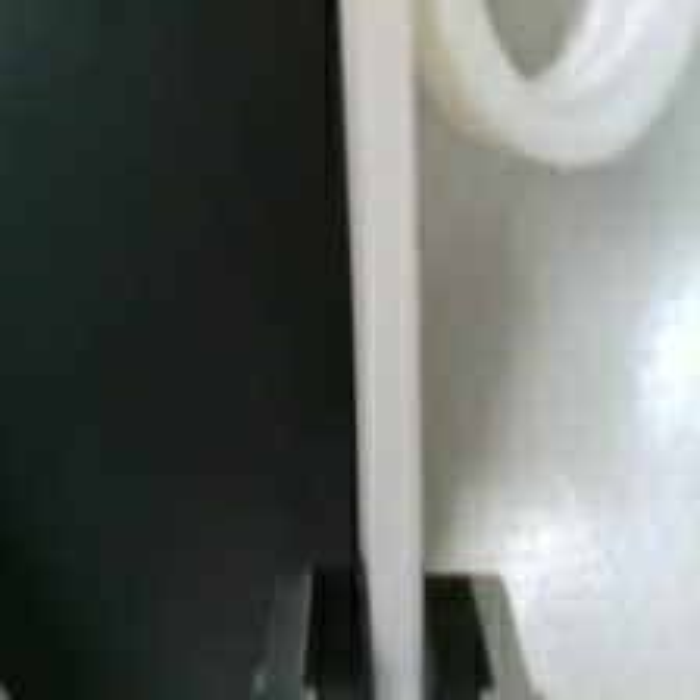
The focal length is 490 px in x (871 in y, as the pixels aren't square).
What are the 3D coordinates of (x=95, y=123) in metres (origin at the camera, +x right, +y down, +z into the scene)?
(-0.051, -0.025, 0.098)

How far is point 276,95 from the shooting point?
0.100 meters

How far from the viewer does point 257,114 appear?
0.100 metres

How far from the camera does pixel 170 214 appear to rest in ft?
0.333

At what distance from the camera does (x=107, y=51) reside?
96 mm

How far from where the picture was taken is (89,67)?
0.096 meters

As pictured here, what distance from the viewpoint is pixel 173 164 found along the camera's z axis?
100mm

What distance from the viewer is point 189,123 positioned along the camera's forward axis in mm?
100

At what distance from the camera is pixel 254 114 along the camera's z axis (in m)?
0.100

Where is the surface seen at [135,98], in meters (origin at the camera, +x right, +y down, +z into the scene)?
(-0.043, -0.027, 0.098)
